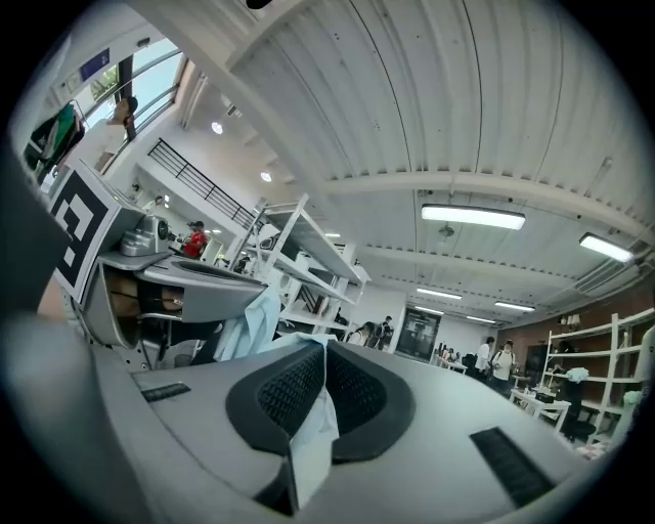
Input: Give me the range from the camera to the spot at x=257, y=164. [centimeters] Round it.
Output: approximately 626 centimeters
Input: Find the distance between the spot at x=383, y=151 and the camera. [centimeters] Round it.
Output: approximately 145 centimeters
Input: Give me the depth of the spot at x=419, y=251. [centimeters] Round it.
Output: approximately 295 centimeters
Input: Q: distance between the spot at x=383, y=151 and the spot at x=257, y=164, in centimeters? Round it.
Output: approximately 708 centimeters
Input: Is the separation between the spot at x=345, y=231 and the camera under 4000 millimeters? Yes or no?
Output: yes
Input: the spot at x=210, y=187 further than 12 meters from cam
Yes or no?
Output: no
